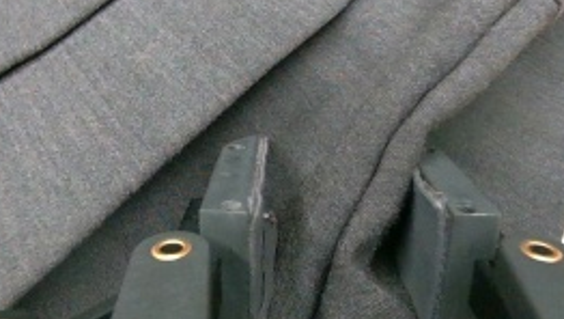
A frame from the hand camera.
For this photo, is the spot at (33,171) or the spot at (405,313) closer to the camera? spot at (405,313)
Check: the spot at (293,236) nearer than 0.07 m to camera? No
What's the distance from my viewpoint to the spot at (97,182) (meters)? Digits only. 0.102
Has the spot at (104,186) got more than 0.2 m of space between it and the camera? No
